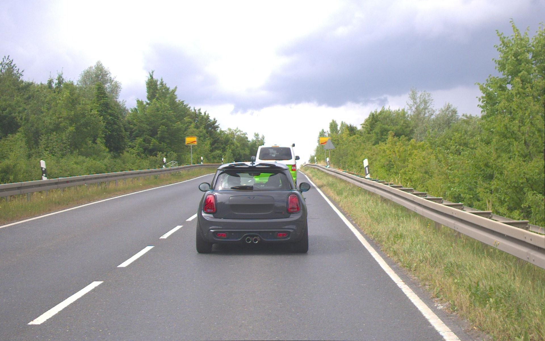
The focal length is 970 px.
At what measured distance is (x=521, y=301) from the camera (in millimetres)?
8918

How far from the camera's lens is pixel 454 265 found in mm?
11407

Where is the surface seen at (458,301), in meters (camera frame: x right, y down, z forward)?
(1.91, 1.36, 9.90)

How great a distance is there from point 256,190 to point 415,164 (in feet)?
89.6

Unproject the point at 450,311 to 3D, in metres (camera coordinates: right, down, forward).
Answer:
(1.78, 1.42, 9.64)

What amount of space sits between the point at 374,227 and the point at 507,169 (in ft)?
10.3

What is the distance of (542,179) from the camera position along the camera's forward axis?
1738 centimetres

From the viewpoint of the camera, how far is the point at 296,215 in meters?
14.1

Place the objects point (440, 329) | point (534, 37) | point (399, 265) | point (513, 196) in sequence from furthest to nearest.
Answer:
1. point (534, 37)
2. point (513, 196)
3. point (399, 265)
4. point (440, 329)

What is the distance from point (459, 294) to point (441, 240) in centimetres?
529

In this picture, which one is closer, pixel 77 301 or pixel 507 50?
pixel 77 301

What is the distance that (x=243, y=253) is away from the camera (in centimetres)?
1519

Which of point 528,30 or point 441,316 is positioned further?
point 528,30

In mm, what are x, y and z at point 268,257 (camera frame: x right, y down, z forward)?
(-34, 1358, 14768)

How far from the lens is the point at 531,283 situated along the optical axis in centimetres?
1000

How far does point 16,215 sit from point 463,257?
41.3 feet

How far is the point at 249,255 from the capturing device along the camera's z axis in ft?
48.9

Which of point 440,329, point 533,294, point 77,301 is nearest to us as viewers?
point 440,329

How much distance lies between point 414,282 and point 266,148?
3024cm

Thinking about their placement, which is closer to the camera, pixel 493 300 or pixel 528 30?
pixel 493 300

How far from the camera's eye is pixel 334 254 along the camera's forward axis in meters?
15.1

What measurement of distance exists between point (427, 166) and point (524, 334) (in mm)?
27425

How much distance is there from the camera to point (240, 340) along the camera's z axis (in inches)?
319
